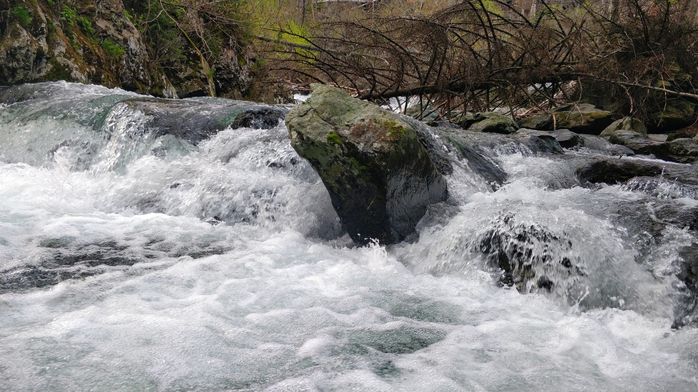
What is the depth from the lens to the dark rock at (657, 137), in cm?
694.1
